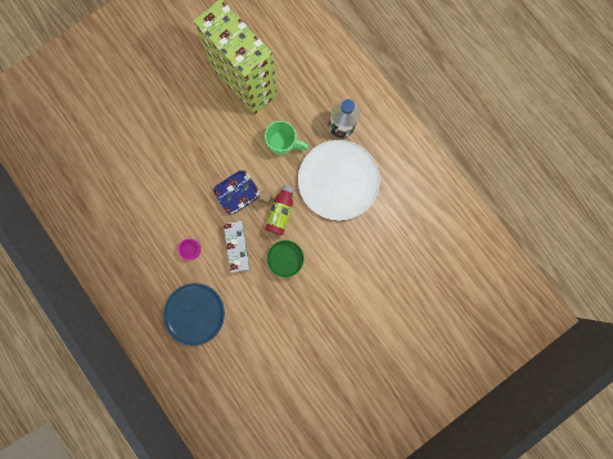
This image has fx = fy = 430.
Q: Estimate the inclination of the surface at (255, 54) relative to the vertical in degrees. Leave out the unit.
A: 90
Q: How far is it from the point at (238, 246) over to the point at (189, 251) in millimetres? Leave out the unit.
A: 127
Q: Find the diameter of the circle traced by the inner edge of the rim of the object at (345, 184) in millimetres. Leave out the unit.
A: 202
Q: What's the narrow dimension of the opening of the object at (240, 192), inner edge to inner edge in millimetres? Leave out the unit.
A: 76
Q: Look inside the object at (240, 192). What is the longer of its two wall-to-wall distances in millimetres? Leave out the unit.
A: 91
